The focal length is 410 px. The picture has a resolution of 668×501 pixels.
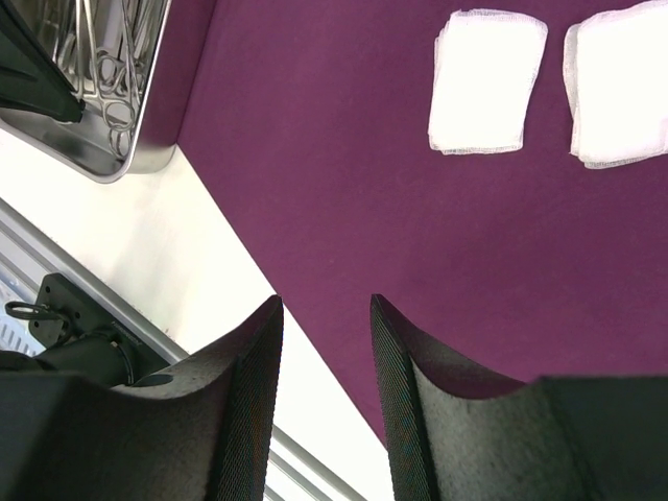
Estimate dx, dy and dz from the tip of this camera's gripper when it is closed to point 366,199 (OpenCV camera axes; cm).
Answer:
(2.5, -5.1, 10.7)

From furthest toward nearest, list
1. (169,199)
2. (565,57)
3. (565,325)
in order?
1. (169,199)
2. (565,325)
3. (565,57)

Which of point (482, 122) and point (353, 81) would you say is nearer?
point (482, 122)

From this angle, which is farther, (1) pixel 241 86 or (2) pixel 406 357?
(1) pixel 241 86

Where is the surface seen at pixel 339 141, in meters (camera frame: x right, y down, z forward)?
(0.007, -0.068, 0.257)

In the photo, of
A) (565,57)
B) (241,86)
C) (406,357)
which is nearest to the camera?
(406,357)

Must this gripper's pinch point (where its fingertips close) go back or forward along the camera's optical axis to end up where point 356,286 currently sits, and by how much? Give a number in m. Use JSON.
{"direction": "forward", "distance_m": 0.117}

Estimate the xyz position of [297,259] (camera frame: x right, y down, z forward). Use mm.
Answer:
(-21, 7, 279)

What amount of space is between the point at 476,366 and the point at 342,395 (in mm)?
215

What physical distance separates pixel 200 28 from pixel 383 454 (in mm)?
317

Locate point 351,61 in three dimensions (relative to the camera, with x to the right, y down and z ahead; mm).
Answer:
(13, -115, 248)

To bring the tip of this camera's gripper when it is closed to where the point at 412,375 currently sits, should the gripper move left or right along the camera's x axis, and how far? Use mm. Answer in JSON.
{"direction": "right", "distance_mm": 17}

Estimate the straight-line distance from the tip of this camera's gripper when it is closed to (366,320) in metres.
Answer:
0.124

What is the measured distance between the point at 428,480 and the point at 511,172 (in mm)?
196

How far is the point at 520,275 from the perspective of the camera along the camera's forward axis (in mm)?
231

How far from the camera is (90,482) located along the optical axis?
38 millimetres

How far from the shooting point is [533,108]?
0.217 metres

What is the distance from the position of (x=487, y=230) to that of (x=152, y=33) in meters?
0.273

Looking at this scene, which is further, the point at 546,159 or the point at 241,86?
the point at 241,86

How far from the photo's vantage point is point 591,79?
195mm

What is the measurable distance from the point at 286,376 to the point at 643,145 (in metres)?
0.255

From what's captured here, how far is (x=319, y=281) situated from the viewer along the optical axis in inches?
10.83

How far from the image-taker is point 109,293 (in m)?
0.349

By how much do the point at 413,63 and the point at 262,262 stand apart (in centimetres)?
16.2

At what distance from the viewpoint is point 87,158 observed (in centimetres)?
30.4

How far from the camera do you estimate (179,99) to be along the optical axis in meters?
0.281

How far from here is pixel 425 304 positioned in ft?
0.828
